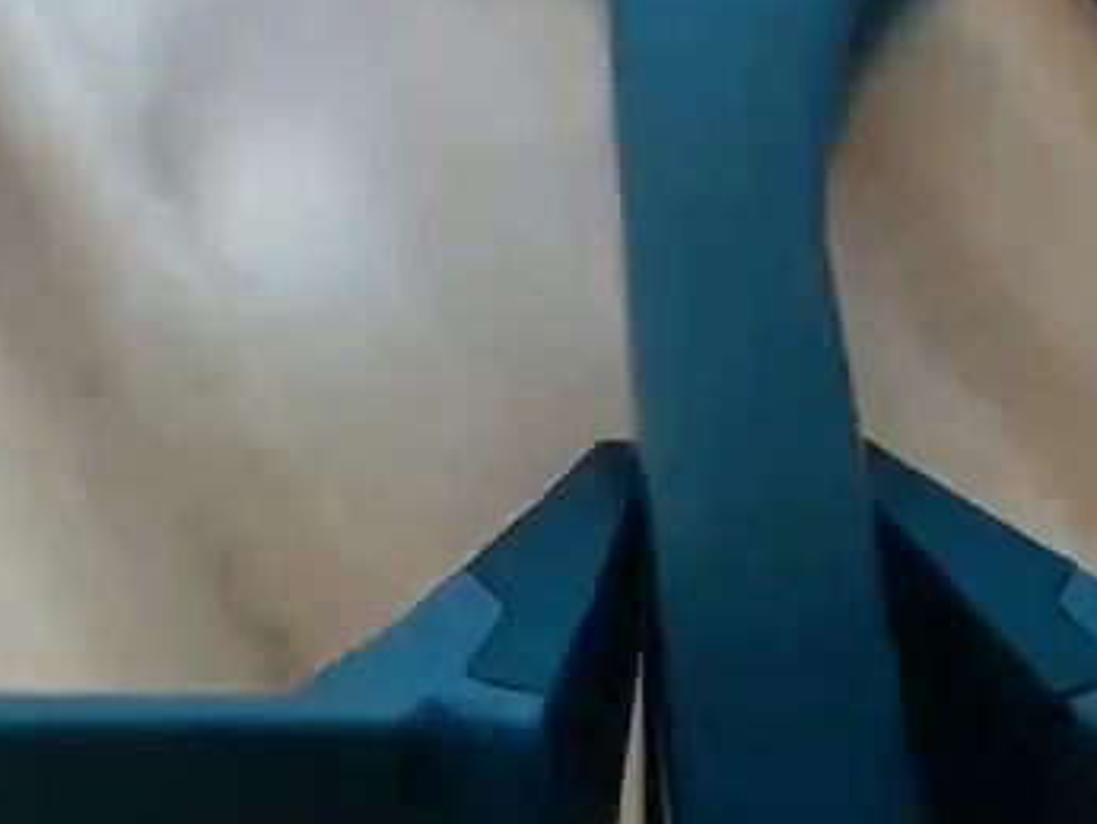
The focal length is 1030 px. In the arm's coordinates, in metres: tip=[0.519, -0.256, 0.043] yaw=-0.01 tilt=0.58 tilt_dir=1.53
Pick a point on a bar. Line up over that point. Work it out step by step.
Bar: pixel (723, 310)
Going straight down, the gripper lands at: (746, 483)
Error right in the picture ≈ -0.005 m
Error up in the picture ≈ 0.012 m
Picture right, in the arm's axes = (cos(yaw), sin(yaw)) = (cos(-0.01), sin(-0.01)) = (1.000, -0.010)
Picture up, in the arm's axes = (-sin(yaw), cos(yaw)) = (0.010, 1.000)
Move = error right · picture right + error up · picture up = -0.005 · (1.000, -0.010) + 0.012 · (0.010, 1.000) = (-0.005, 0.012) m
New position = tip + move = (0.519, -0.256) + (-0.005, 0.012) = (0.514, -0.244) m
Length of the move = √((-0.005)² + 0.012²) = 0.013 m
Lined up to begin with (within 0.02 m)? 0.013 < 0.02, so yes
